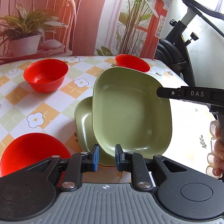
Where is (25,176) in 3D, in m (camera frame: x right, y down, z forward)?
(-0.050, 0.038, 0.055)

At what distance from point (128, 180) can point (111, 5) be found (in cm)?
64.2

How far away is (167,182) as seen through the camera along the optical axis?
2.27 inches

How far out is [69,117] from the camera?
0.882ft

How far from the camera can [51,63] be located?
0.32 metres

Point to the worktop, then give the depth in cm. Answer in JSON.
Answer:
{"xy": [22, 103], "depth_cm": 26.0}

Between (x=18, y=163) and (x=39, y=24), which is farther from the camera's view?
(x=39, y=24)

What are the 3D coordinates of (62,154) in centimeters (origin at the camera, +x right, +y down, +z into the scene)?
(-7.2, 6.1, 17.0)

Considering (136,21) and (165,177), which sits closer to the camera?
(165,177)

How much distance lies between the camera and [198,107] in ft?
1.39

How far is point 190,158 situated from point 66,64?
401 mm

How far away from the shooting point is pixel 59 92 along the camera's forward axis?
0.31 m

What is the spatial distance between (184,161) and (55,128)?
30.3cm

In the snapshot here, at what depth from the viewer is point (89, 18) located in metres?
0.45

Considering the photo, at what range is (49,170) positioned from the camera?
0.07m

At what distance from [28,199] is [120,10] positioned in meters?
0.68

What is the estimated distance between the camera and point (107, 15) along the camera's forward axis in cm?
47.0

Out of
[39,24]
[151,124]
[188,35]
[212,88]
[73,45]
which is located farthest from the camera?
[188,35]
